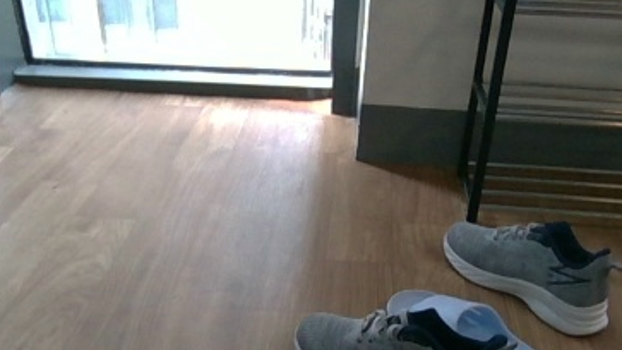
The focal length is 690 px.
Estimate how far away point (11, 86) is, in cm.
171.8
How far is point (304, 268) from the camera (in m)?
1.018
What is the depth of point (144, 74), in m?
1.720
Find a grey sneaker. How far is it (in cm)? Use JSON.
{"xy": [538, 263], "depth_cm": 89.8}
